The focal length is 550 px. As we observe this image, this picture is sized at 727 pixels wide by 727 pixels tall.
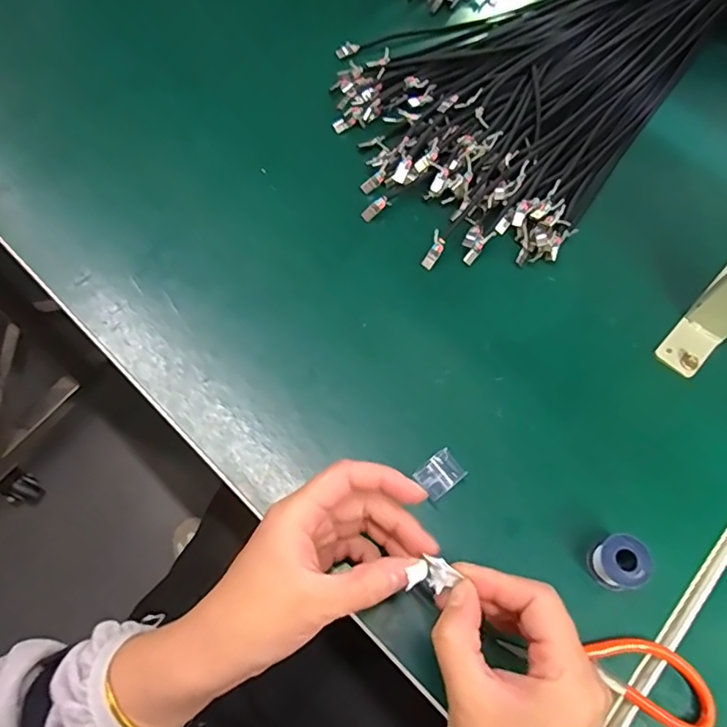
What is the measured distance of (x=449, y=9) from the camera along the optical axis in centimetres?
55.5

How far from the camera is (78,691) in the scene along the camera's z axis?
270mm

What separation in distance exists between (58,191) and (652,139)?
20.20 inches

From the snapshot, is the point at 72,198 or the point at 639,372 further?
the point at 72,198

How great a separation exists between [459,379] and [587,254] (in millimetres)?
154

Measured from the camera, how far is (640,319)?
16.18 inches

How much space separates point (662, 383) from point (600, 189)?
0.18m

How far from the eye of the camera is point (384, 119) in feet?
1.56

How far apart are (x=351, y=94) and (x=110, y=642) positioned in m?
0.45

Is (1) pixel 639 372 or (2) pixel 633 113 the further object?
(2) pixel 633 113

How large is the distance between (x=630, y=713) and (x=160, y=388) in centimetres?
34.3

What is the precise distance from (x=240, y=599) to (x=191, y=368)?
17.4cm

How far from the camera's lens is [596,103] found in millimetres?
485

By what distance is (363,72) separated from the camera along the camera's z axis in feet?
1.62

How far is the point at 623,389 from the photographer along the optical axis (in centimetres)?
38.7

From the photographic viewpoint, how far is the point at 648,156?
48.8cm

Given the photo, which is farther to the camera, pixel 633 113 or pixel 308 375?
pixel 633 113

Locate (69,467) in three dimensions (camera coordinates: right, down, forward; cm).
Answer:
(-59.0, 21.0, 110.3)

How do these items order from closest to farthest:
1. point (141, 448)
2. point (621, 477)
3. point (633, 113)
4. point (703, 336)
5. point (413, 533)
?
point (413, 533), point (621, 477), point (703, 336), point (633, 113), point (141, 448)

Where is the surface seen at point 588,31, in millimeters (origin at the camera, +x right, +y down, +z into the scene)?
(211, -313, 516)

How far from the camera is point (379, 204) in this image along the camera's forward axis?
0.44m

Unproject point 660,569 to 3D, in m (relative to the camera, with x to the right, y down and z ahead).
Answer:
(0.184, 0.128, 0.339)

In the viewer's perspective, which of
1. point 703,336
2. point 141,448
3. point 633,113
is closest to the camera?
point 703,336
